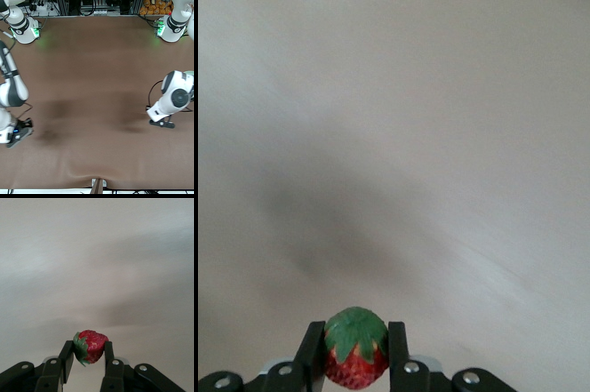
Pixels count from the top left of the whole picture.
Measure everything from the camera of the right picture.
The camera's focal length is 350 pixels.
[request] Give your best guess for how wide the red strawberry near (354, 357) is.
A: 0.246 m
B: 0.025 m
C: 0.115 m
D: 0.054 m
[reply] B: 0.025 m
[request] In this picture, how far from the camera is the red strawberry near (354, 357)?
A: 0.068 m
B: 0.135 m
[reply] B: 0.135 m
